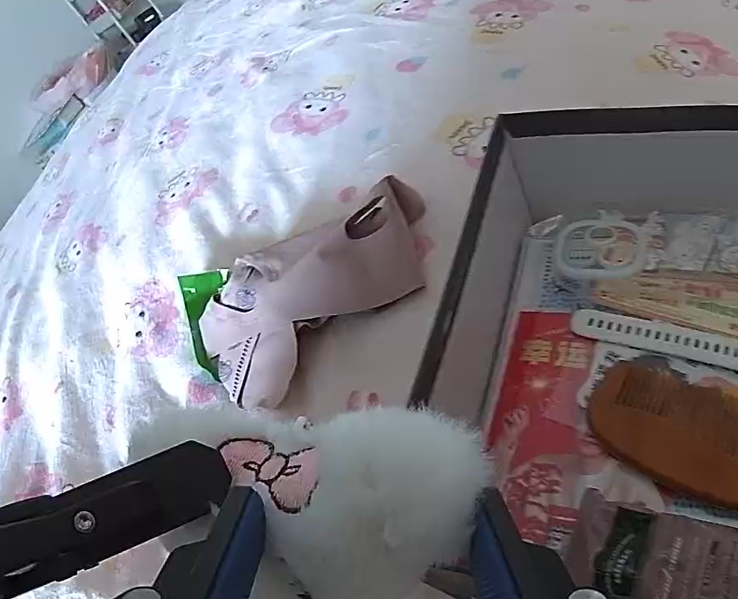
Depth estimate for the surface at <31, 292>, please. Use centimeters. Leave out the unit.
56.9
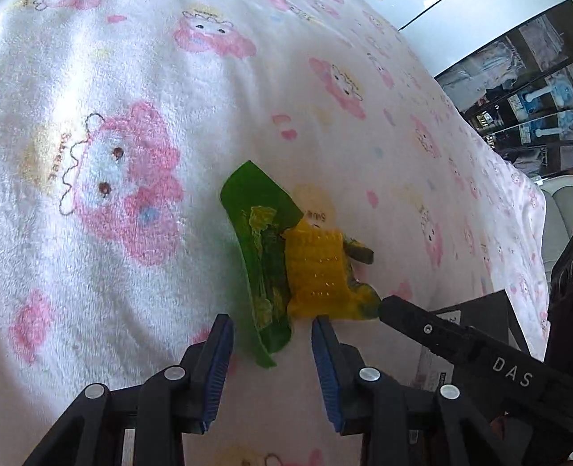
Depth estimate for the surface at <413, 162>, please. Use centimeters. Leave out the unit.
35.0
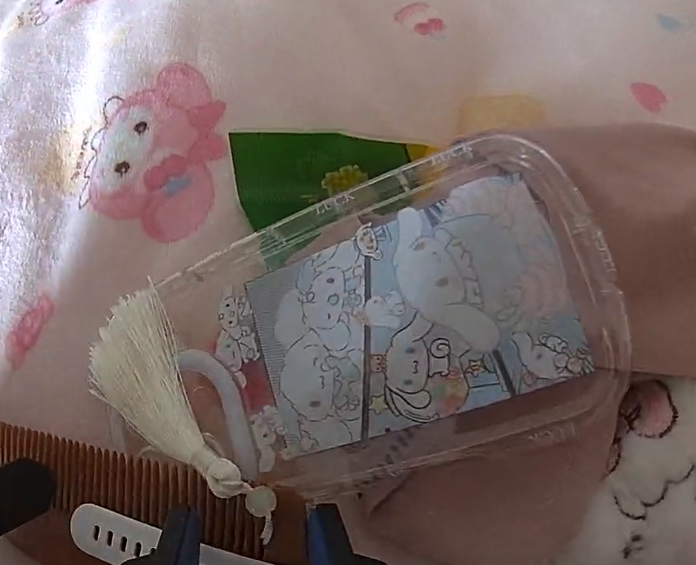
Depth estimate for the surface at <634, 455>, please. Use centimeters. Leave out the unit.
10.1
